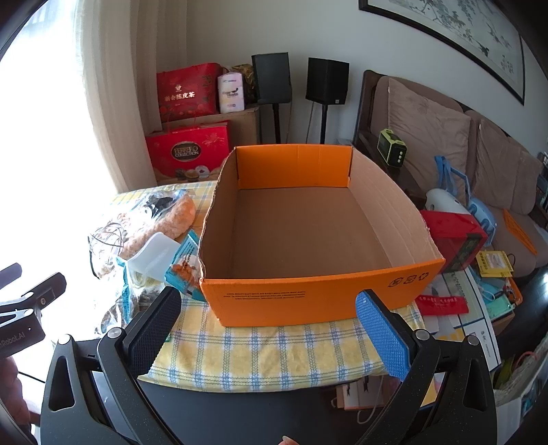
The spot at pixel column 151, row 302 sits 22.9 centimetres from the camera.
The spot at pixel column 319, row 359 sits 18.6 centimetres from the camera.
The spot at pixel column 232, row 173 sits 35.6 centimetres from the camera.
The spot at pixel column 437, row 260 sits 15.8 centimetres from the camera.
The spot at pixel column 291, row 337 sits 20.7 centimetres from the camera.
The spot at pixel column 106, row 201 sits 50.8 centimetres from the camera.
